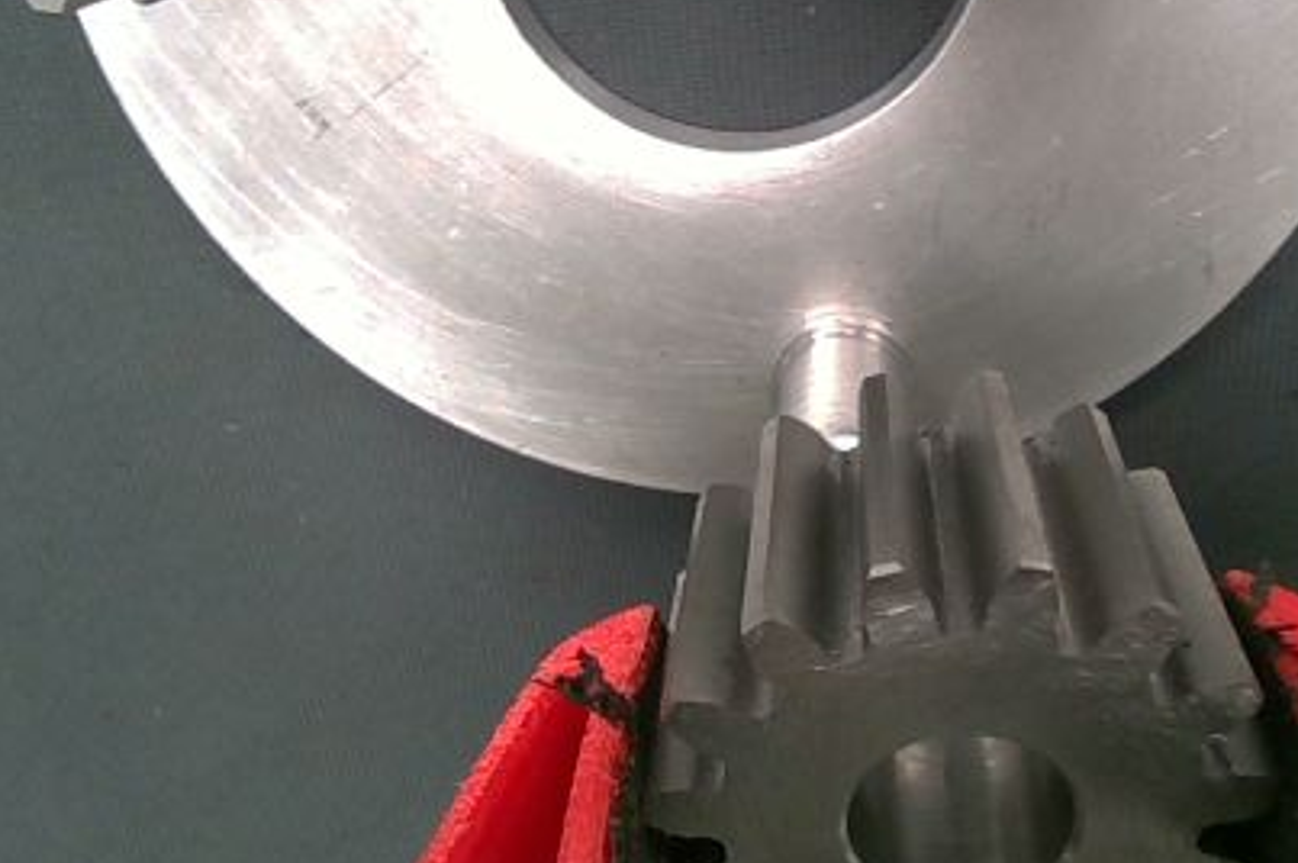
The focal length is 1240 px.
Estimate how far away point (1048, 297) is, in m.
0.137
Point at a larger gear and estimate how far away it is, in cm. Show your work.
Location: (961, 690)
Edge pixels: (669, 676), (1253, 729)
Span in pixels = √((1253 - 669)² + (729 - 676)²) = 586 px
Real span ≈ 3.7 cm
Distance = focal length × real span / span in pixels = 1240 × 3.7 / 586 = 7.8 cm
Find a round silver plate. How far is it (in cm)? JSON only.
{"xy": [581, 278], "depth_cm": 13.8}
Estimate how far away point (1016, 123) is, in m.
0.129
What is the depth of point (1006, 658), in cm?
7.4
